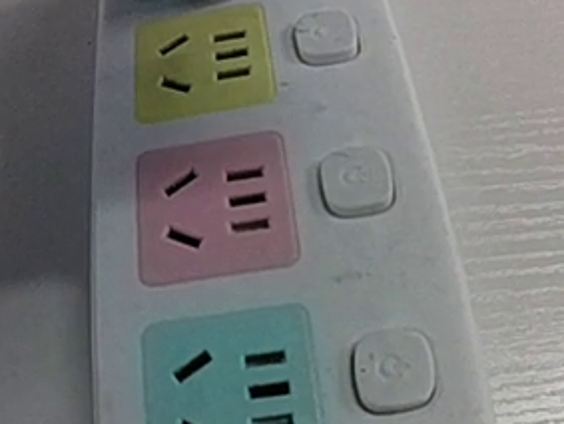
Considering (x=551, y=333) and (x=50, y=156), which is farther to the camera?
(x=50, y=156)

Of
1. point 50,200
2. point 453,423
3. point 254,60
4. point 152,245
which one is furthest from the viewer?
point 50,200

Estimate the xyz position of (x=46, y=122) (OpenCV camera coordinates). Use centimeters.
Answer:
(-7.2, -2.8, 20.0)

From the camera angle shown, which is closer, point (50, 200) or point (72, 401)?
point (72, 401)

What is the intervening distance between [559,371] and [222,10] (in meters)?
0.123

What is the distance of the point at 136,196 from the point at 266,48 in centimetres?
4.9

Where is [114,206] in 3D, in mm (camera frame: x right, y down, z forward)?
(-37, -2, 148)

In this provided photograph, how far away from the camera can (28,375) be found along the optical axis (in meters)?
0.162

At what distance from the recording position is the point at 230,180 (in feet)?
0.484

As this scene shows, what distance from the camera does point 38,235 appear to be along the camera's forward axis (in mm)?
181

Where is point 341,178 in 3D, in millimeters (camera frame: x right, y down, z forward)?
(13, -7, 145)

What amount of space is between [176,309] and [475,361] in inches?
2.36

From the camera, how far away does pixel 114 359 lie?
0.430 feet

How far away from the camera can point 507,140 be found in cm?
18.1

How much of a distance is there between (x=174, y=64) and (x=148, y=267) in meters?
0.055

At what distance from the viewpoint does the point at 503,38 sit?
19.7 centimetres

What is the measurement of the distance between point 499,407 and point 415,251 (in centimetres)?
4.5

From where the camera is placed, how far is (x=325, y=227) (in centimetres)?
14.0

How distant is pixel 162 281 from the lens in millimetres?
138

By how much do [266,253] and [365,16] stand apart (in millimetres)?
69

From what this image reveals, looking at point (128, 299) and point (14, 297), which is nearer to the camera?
point (128, 299)

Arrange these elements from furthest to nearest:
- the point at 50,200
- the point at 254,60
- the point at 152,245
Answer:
1. the point at 50,200
2. the point at 254,60
3. the point at 152,245

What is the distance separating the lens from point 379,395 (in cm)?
12.2
